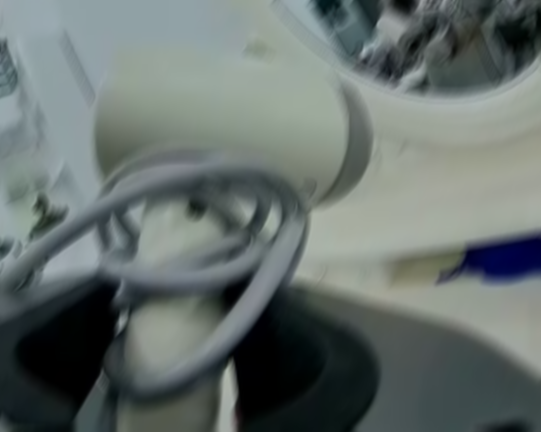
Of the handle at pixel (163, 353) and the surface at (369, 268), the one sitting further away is the surface at (369, 268).
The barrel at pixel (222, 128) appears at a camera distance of 9.2 centimeters.
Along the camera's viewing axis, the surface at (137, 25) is 50.6 centimeters out.
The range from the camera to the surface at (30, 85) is 69.0 centimeters.
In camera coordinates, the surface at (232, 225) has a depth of 9.6 centimeters.
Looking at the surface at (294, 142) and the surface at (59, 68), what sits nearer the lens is the surface at (294, 142).
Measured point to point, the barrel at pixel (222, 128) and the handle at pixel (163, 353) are 8.2 centimeters apart.
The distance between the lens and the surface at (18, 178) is 285.9 centimeters.
